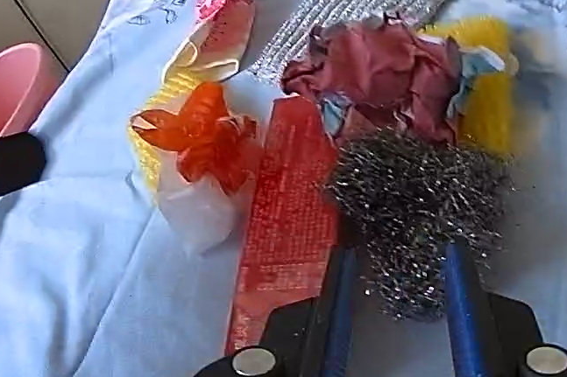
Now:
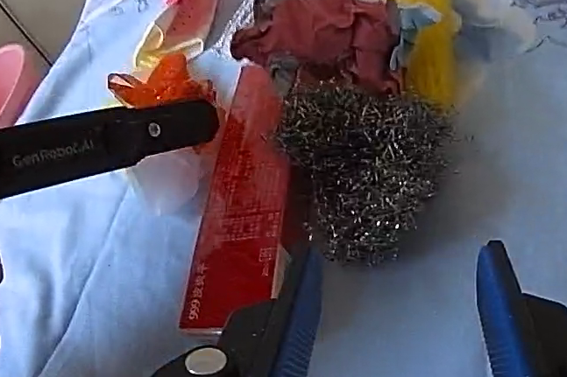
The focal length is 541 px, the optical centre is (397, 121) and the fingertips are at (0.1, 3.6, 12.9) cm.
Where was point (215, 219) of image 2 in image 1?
[255, 264]
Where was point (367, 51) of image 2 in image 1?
[426, 96]
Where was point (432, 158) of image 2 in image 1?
[492, 210]
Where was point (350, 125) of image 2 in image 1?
[410, 174]
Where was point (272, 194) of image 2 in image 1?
[319, 242]
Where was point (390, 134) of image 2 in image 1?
[452, 184]
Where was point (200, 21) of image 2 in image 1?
[234, 39]
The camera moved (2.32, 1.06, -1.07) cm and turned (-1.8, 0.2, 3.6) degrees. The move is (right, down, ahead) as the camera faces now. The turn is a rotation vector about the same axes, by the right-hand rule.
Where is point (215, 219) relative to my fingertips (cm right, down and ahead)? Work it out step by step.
In image 1: (255, 264)
Lens distortion: too large to triangulate
Depth by eye ~ 20.4 cm
Right of the camera ~ -7.3 cm
Down from the camera ~ 3.9 cm
Offset = (right, down, depth) - fingertips = (-7.3, 3.9, 20.4) - (0.1, 3.6, 12.9) = (-7.4, 0.3, 7.5) cm
Between the fingers? no
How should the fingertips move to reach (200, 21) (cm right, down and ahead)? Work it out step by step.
In image 1: (234, 39)
Lens distortion: too large to triangulate
Depth by eye ~ 32.6 cm
Right of the camera ~ -12.6 cm
Down from the camera ~ -6.4 cm
Offset = (right, down, depth) - fingertips = (-12.6, -6.4, 32.6) - (0.1, 3.6, 12.9) = (-12.7, -10.0, 19.7) cm
Between the fingers? no
